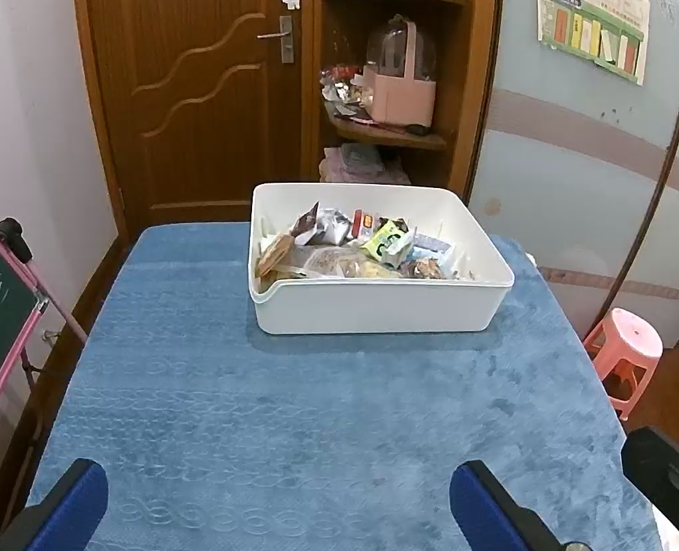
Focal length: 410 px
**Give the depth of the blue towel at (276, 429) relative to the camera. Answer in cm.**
36.2

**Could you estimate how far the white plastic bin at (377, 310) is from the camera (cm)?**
45.4

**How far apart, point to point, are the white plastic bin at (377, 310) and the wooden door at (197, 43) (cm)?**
135.9

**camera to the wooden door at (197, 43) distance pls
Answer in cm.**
129.3

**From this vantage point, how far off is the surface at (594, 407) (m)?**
0.419

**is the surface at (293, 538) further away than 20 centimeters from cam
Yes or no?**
Yes.

